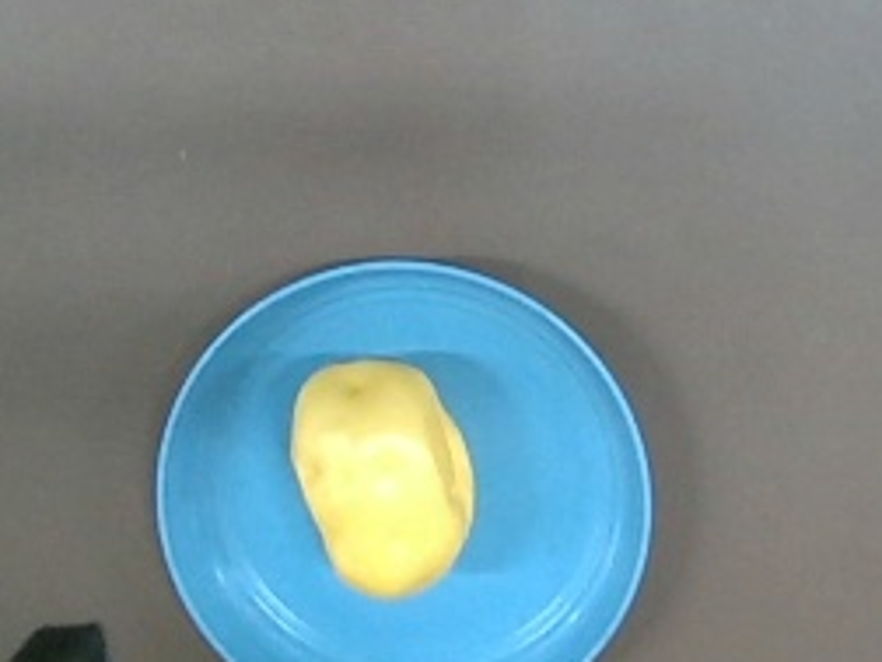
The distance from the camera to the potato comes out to 19.8 inches.
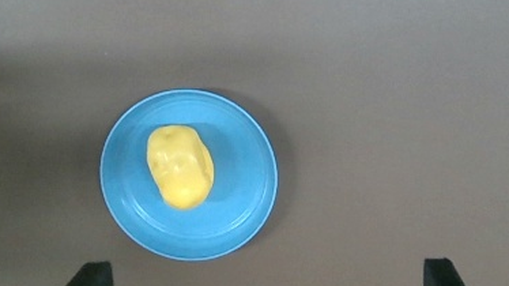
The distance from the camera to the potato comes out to 21.5 inches.
